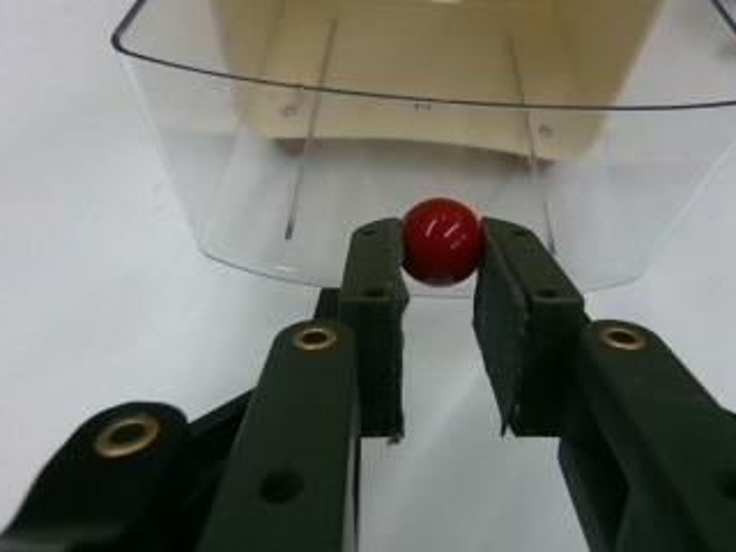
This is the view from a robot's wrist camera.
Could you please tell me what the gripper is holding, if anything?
A shiny red ball.
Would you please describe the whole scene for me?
A dark gripper with brass-coloured rings at its joints holds a small, glossy red ball between its two fingertips. Just beyond it is a clear plastic container, with a cream-coloured surface visible in or behind it. Everything is set against a plain white surface.
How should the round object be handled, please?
Grip it gently and centrally so it doesn't slip or roll.
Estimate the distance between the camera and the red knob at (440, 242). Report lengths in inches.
4.2 inches.
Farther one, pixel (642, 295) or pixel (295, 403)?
Pixel (642, 295).
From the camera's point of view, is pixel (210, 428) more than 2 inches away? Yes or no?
Yes.
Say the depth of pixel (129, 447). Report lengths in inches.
2.3 inches.
